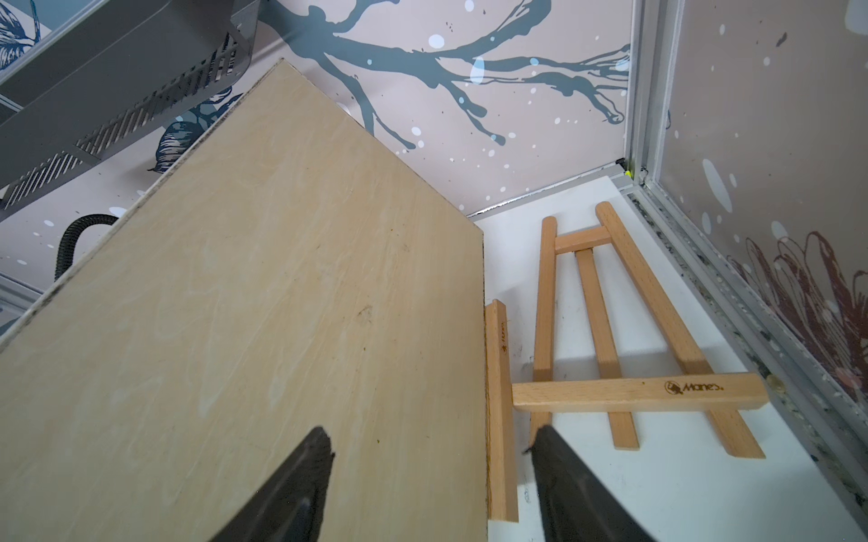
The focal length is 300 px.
**left/right distance from the fingertips to the easel at <715, 394>
Measure in m.**
0.224 to the right

**How far are the gripper fingertips from the rectangular plywood board at <272, 306>? Measure in m.**
0.146

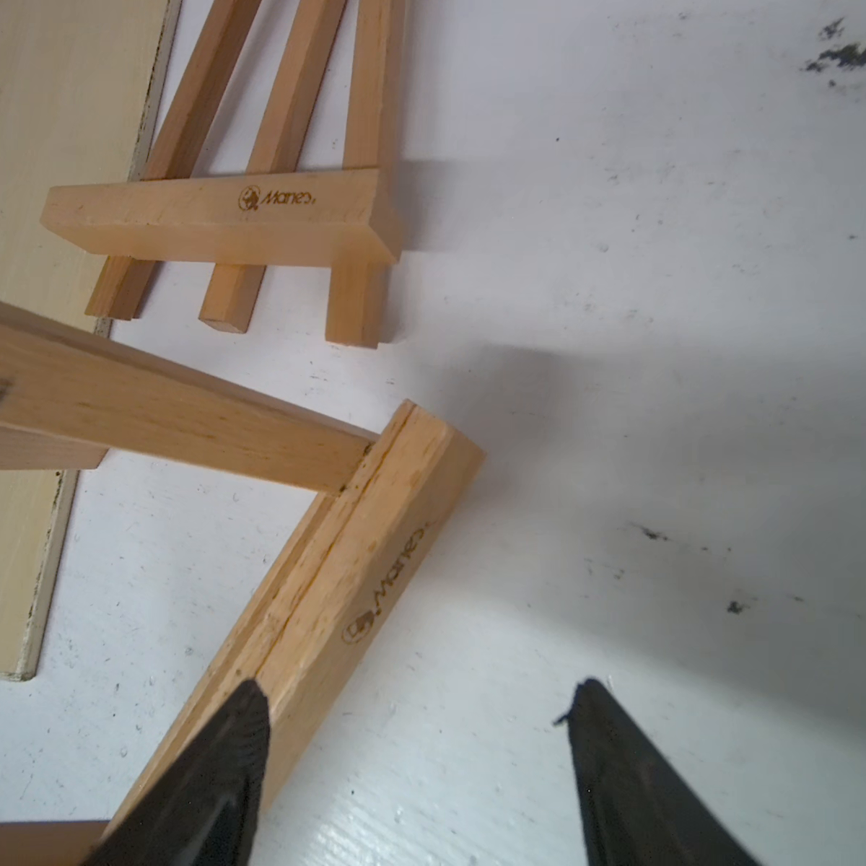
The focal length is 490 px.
**left/right distance from the fingertips to the easel at <265, 218>
Measure in m.**
0.059 to the left

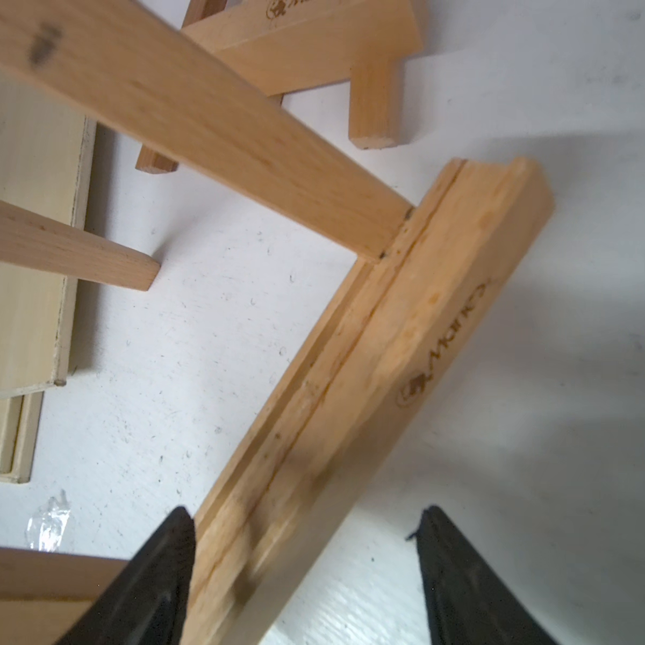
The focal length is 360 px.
**left/right distance from the fingertips to the easel at <443, 251>
Measure in m.**
0.033 to the right

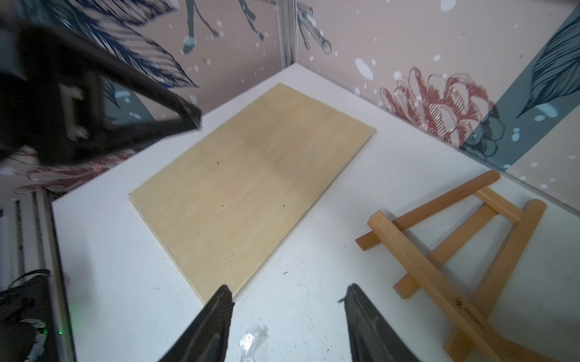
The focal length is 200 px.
**left/right distance from the fingertips to the easel at <468, 313>
Measure in m.**
0.212 to the right

